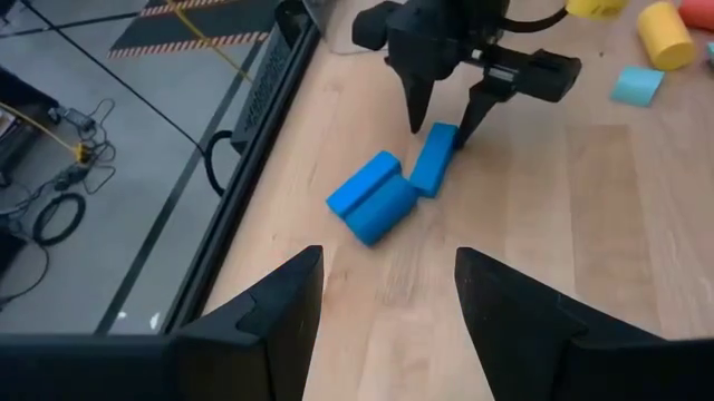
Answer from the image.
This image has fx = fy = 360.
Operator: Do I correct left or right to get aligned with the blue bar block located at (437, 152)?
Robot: right
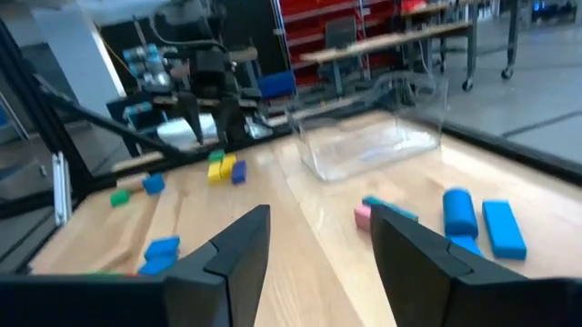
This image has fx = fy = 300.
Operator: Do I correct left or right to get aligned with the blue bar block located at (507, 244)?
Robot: right
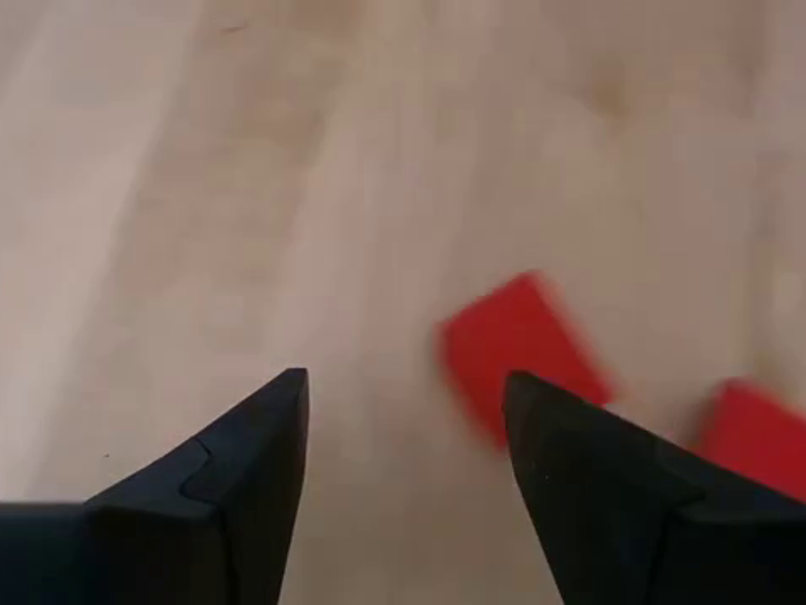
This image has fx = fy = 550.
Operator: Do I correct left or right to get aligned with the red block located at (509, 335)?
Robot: right
